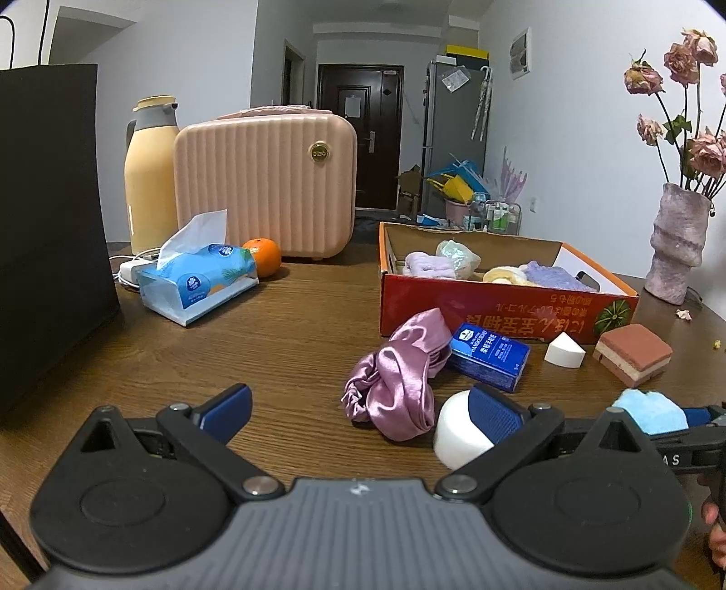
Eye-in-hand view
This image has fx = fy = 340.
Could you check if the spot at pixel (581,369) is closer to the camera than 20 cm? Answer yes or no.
no
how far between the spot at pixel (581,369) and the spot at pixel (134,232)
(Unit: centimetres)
Close to 74.3 cm.
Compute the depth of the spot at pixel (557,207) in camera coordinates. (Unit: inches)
The spot at pixel (557,207) sits about 57.1 in away.
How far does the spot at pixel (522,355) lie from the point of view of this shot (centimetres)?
Depth: 28.6 cm.
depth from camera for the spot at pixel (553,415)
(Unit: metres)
The spot at pixel (553,415) sits about 0.087 m away.
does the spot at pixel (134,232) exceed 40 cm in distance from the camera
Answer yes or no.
yes
